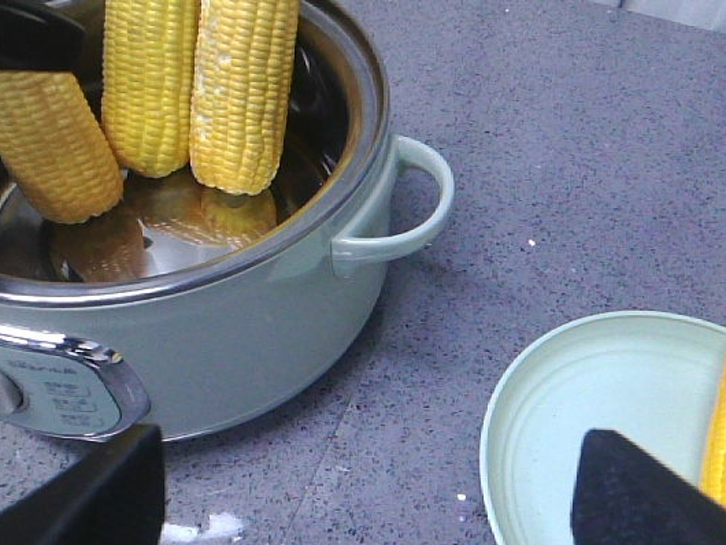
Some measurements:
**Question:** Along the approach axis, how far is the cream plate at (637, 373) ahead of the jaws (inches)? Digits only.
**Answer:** 9.1

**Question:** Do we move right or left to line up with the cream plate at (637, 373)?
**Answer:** right

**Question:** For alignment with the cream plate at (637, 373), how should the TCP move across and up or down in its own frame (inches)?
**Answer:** right by 5.7, down by 3.8

